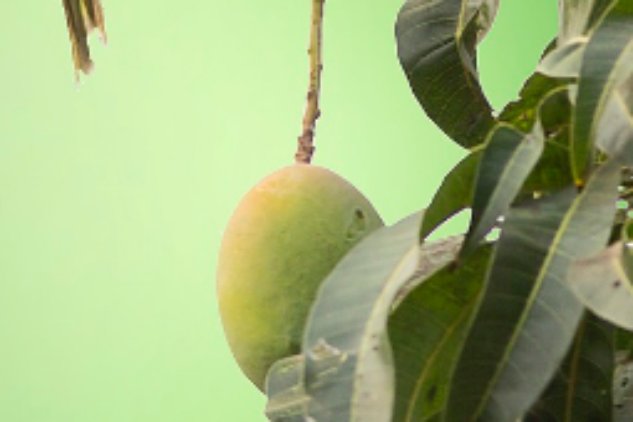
- Depth reading at the mango, in m? Roughly is fine.
- About 0.85 m
- Depth reading at point (415, 21), in m? Roughly is fine.
- About 0.81 m
- Depth reading at point (254, 224), in m? Roughly is fine.
- About 0.86 m
- Depth reading at point (520, 271), in m? Roughly is fine.
- About 0.67 m
- Depth reading at point (256, 323), in m? Roughly is fine.
- About 0.84 m
- Work out how far the mango at (284, 259) is from point (520, 271). Report lengths in m. Roughly is fine.
- About 0.19 m
